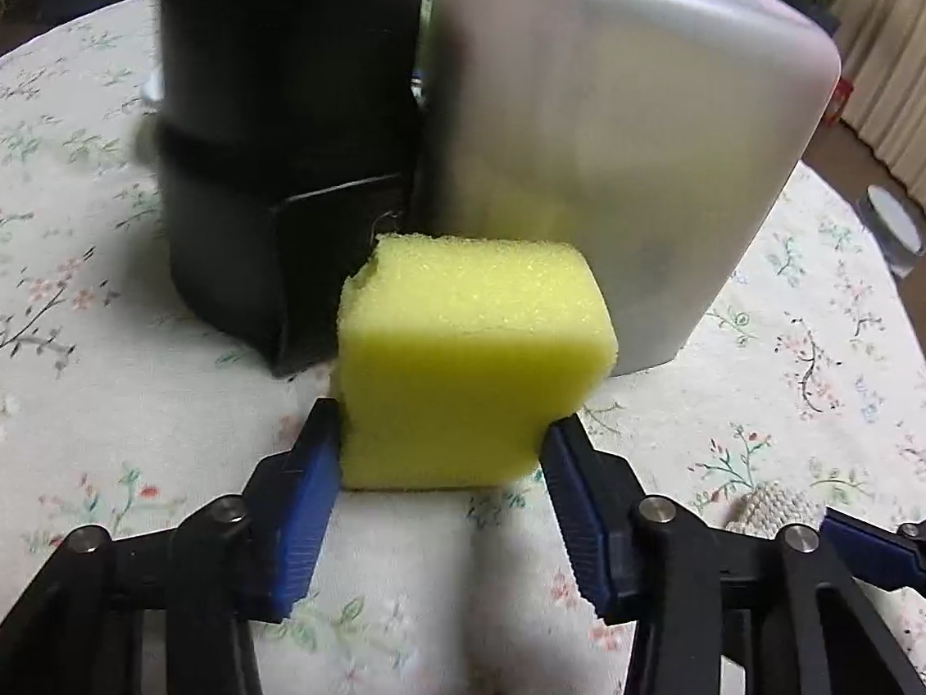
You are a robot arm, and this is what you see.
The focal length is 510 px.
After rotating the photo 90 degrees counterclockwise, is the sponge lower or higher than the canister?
higher
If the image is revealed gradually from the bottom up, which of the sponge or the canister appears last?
the canister
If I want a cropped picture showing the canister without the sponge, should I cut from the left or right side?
right
